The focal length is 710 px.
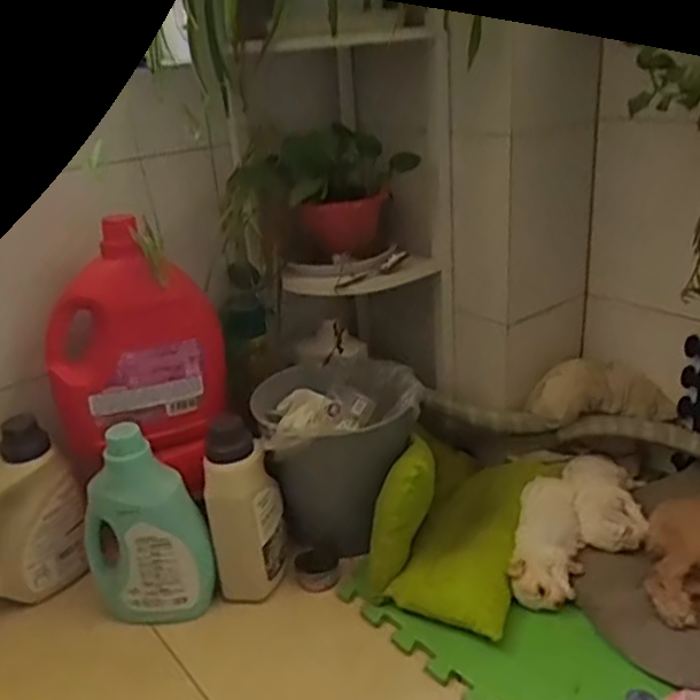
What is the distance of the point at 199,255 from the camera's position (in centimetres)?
123.4

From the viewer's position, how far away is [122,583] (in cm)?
102.3

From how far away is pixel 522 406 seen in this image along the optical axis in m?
1.23

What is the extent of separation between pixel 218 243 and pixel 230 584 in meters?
0.55

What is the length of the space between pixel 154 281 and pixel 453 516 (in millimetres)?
585

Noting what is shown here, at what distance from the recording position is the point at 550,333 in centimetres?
120.4

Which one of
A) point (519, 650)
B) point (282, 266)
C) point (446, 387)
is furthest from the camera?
point (446, 387)

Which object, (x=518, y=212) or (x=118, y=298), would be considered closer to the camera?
(x=118, y=298)

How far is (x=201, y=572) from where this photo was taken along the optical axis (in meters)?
1.01

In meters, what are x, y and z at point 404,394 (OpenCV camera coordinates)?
(0.085, 0.069, 1.107)

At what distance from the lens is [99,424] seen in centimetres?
104.5

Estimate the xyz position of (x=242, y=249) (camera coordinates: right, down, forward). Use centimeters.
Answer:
(-18.1, -16.9, 120.0)

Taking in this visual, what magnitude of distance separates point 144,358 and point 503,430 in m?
0.63

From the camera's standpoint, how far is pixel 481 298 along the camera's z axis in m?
1.19

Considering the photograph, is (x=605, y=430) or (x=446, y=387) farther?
(x=446, y=387)

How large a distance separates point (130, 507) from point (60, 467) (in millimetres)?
204

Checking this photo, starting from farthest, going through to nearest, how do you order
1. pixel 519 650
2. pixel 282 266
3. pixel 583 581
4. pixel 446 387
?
1. pixel 446 387
2. pixel 282 266
3. pixel 583 581
4. pixel 519 650

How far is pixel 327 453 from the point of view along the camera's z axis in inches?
40.50

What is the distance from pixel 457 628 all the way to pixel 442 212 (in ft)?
2.16

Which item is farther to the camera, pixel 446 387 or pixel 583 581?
pixel 446 387

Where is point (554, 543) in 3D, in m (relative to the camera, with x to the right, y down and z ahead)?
(0.300, 0.283, 1.045)

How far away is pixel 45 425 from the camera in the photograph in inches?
43.63

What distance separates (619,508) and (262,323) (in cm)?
66.7
